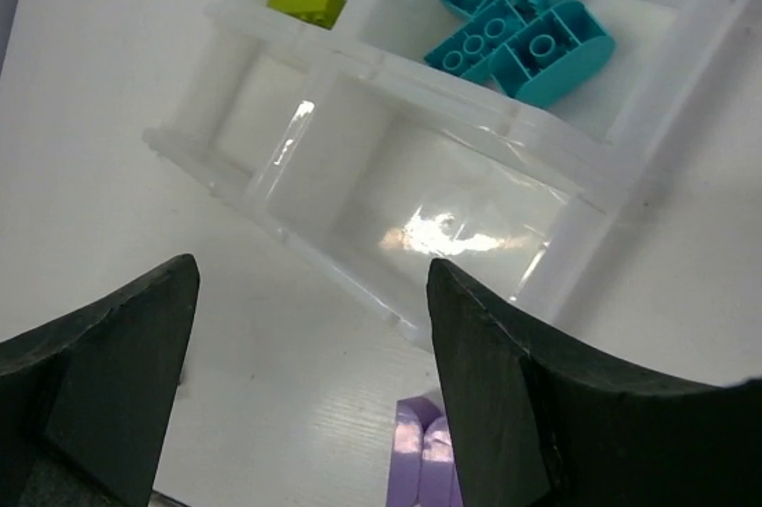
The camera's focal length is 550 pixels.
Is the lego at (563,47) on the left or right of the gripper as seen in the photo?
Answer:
Right.
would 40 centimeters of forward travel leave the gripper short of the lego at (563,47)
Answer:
Nope.
